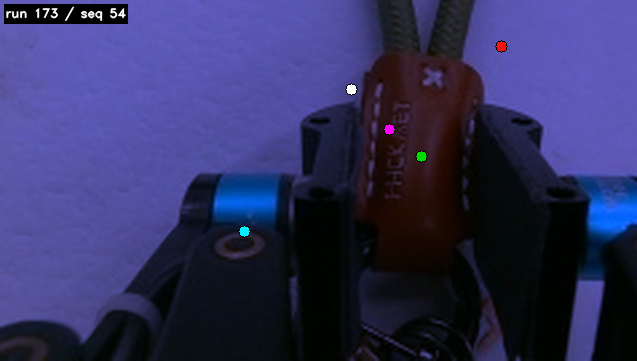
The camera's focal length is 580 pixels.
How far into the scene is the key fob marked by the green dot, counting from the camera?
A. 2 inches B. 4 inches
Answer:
B
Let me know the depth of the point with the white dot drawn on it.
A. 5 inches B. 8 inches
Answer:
A
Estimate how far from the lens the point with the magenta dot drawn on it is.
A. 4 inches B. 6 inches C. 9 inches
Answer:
A
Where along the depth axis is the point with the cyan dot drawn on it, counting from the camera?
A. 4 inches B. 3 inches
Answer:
B
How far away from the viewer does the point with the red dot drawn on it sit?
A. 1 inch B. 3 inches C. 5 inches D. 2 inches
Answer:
C
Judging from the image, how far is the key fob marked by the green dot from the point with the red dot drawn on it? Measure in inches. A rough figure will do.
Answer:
2 inches.
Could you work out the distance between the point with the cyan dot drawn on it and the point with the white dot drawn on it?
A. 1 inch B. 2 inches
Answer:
B
